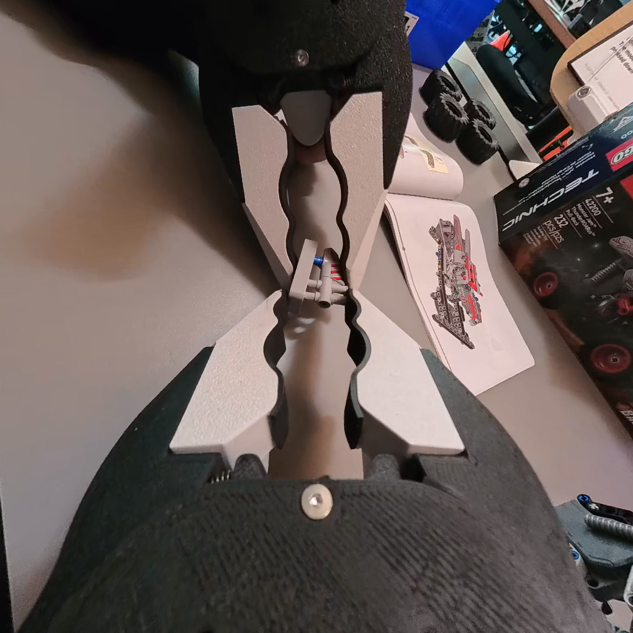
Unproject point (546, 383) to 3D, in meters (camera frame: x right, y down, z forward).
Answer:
(0.223, 0.065, 0.258)

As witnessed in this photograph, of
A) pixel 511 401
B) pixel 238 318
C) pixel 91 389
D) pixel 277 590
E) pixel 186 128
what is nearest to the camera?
pixel 277 590

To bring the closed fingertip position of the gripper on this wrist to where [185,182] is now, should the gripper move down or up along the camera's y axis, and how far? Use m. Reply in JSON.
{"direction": "up", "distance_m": 0.069}

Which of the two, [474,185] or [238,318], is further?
[474,185]

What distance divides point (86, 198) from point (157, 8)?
131 millimetres

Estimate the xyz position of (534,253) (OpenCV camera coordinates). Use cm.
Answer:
(24.2, -7.0, 29.5)

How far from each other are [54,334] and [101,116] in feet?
0.44

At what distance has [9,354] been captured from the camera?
0.10m

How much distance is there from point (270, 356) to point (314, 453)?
0.07 m

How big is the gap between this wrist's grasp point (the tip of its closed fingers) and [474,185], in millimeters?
324

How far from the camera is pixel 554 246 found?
27.9 cm

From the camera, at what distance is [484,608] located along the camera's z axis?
0.126 feet

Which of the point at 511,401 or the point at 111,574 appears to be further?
the point at 511,401

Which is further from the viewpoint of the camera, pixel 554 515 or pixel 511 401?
pixel 511 401

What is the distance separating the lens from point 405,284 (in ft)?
0.73

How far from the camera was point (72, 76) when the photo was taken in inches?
6.19

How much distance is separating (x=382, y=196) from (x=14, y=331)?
17.2 cm

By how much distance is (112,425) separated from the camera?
11.0 cm

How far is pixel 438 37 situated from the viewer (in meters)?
0.38

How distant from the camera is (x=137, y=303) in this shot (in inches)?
5.13

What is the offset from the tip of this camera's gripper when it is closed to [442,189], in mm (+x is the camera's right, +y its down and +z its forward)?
(133, -120, 128)

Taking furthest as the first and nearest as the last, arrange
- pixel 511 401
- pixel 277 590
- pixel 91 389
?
1. pixel 511 401
2. pixel 91 389
3. pixel 277 590

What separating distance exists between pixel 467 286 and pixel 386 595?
0.877 ft

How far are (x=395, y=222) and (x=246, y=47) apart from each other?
0.15 meters

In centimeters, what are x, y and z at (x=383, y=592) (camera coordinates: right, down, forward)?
(1.0, 4.1, 4.0)

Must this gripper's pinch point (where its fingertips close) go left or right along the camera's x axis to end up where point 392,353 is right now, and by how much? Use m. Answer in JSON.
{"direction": "right", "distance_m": 0.026}

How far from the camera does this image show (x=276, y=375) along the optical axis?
8.1 centimetres
